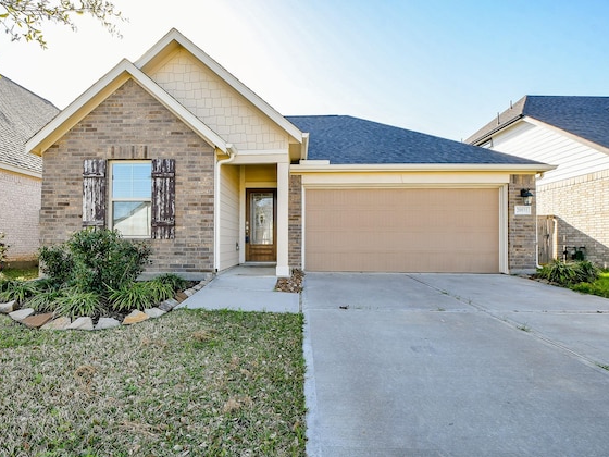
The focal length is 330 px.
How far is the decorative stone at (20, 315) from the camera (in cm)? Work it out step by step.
Opposite edges: (11, 318), (34, 310)
Actual span ≈ 32.2 cm
Span in the image = √((34 - 11)² + (318 - 310)²) = 24 px
Distance from the camera = focal length · actual span / span in the image = 330 · 32.2 / 24 = 442.8 cm
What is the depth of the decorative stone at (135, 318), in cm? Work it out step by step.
Opposite edges: (122, 323), (148, 316)
Actual span ≈ 35.8 cm
Span in the image = √((148 - 122)² + (323 - 316)²) = 27 px
Distance from the camera = focal length · actual span / span in the image = 330 · 35.8 / 27 = 437.6 cm
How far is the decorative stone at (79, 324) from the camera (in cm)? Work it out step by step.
Opposite edges: (68, 327), (93, 327)
Actual span ≈ 31.8 cm
Span in the image = 93 - 68 = 25 px
Distance from the camera = focal length · actual span / span in the image = 330 · 31.8 / 25 = 419.8 cm
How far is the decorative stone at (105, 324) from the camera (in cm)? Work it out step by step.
Opposite edges: (94, 326), (120, 323)
Actual span ≈ 32.5 cm
Span in the image = √((120 - 94)² + (326 - 323)²) = 26 px
Distance from the camera = focal length · actual span / span in the image = 330 · 32.5 / 26 = 412.5 cm
